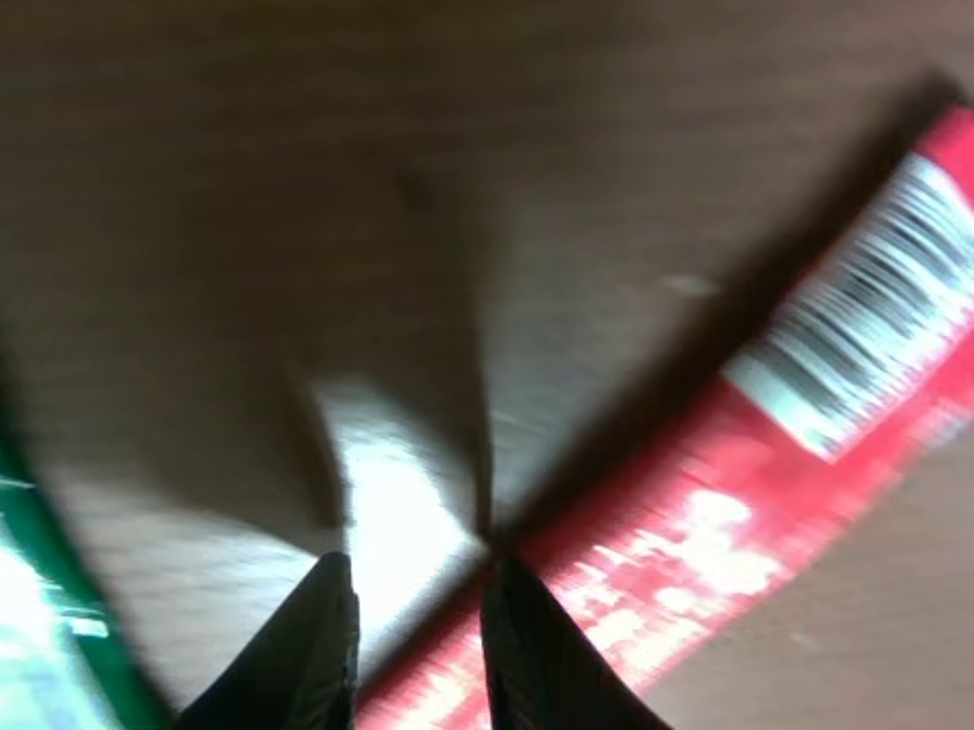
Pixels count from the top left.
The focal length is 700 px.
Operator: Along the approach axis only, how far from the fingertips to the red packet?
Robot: 0.3 inches
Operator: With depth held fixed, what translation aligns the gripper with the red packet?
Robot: Right: 2.6 inches, up: 1.6 inches
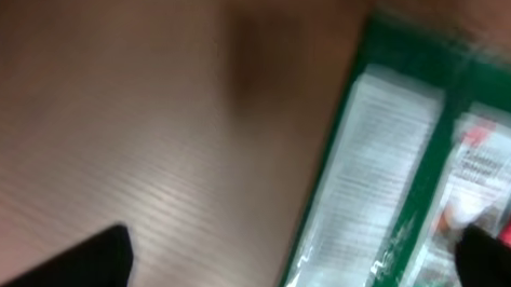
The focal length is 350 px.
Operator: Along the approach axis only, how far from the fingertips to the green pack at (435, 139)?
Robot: 4.4 inches
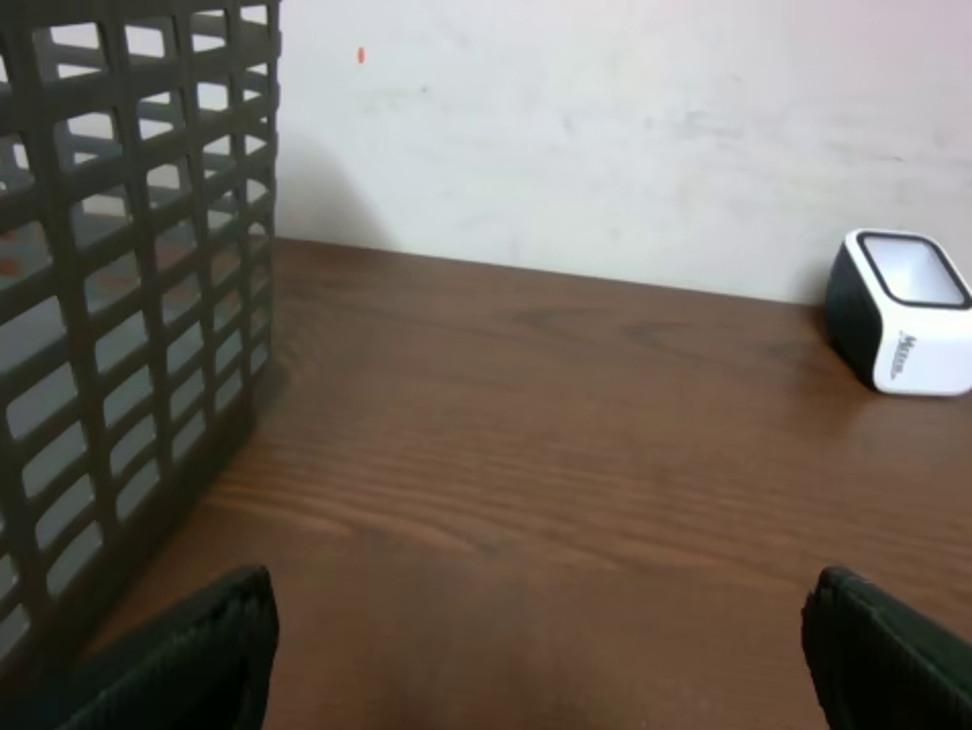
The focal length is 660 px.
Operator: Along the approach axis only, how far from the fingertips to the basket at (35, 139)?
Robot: 4.1 inches
